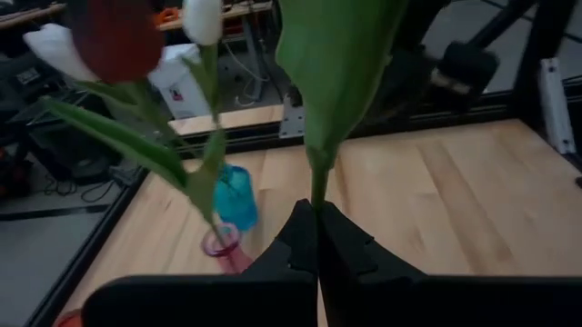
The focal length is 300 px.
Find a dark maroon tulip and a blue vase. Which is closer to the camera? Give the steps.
Dark maroon tulip: pixel (118, 39), depth ≈ 11.0 cm
Blue vase: pixel (235, 204), depth ≈ 40.7 cm
Compare the depths: 11.0 < 40.7
Closer to the camera: dark maroon tulip
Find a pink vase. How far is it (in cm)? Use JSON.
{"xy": [235, 262], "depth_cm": 25.9}
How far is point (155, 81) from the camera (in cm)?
227.0
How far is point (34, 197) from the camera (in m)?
2.081
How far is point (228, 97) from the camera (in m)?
2.830
